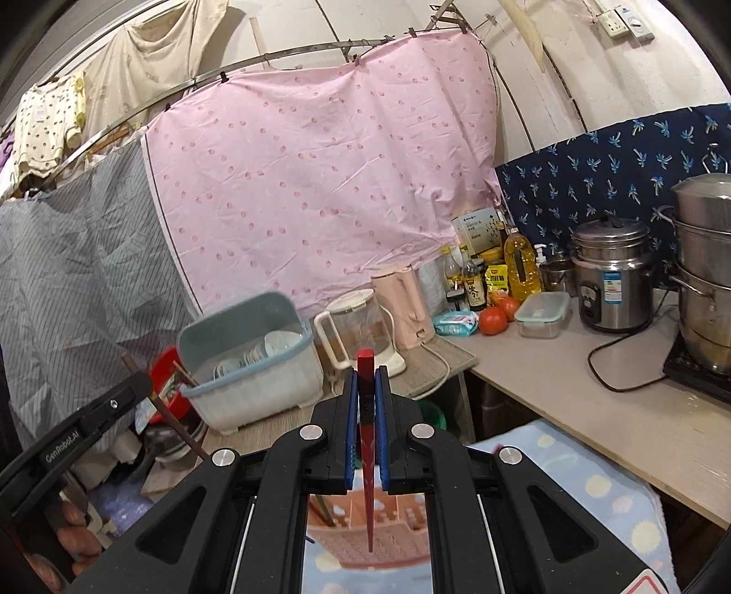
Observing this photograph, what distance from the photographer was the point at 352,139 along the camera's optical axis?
0.882 m

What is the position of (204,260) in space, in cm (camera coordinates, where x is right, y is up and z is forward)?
(-53.1, 15.3, 80.7)

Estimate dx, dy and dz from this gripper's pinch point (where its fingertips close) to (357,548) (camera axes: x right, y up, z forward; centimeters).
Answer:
(-1.5, -28.3, 14.4)

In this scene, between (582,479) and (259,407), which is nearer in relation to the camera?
(582,479)

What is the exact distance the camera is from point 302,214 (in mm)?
870

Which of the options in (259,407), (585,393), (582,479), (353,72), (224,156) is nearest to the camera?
(582,479)

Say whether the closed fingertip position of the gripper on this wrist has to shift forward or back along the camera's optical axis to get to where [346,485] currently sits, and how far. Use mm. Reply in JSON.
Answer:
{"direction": "back", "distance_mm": 67}

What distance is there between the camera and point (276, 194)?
83.0 centimetres

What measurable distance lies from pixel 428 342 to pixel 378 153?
0.679 m

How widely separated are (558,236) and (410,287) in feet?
2.240

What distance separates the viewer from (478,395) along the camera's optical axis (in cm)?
85.0

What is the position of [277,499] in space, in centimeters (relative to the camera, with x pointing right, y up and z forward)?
(-2.0, -4.2, 5.0)

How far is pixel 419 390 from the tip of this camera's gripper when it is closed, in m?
0.552

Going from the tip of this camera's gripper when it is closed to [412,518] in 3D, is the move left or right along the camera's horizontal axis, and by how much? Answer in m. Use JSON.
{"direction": "right", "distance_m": 0.064}

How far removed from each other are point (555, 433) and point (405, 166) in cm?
96.8

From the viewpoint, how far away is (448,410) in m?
0.868

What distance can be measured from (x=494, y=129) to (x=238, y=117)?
999 millimetres

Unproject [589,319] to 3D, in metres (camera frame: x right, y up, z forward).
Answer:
(0.571, -0.031, 0.567)

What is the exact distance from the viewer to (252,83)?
70.8 cm

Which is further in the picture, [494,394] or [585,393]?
[494,394]

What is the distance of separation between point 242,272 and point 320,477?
2.946 feet

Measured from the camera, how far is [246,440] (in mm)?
638

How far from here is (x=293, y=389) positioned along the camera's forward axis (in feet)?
2.260

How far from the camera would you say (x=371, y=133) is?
90.0cm

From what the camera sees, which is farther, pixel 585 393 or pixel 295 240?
pixel 295 240

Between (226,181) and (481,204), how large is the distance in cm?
99.9

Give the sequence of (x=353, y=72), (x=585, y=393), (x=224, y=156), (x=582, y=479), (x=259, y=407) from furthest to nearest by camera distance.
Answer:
(x=353, y=72)
(x=224, y=156)
(x=259, y=407)
(x=585, y=393)
(x=582, y=479)
